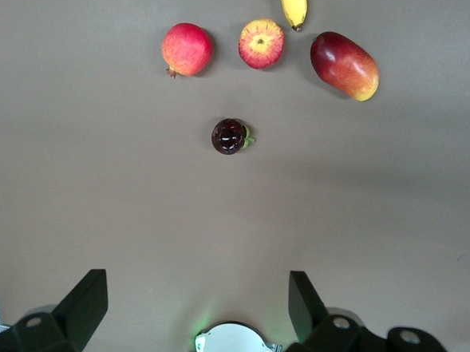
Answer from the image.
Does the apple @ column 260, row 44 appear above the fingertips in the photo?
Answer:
Yes.
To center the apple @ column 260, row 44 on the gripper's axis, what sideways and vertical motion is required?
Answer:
The sideways and vertical offset from the gripper's axis to the apple @ column 260, row 44 is 7.3 centimetres to the right and 22.0 centimetres up.
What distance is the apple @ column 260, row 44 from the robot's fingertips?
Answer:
The fingertips are 38.5 centimetres from the apple @ column 260, row 44.
